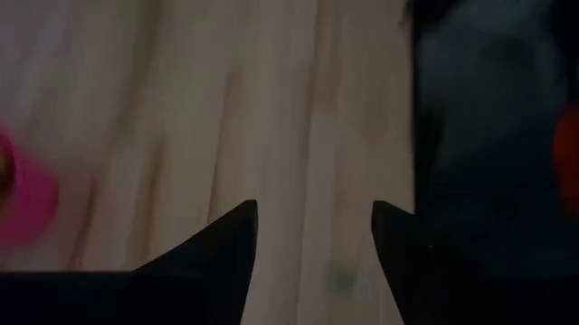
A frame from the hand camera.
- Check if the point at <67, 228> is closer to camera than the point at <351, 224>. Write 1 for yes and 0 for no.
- 1
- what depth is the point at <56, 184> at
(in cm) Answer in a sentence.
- Measured from the camera, the point at <56, 184> is 36.5 centimetres away.
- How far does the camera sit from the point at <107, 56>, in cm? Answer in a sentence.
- Looking through the camera, the point at <107, 56> is about 42.1 centimetres away.
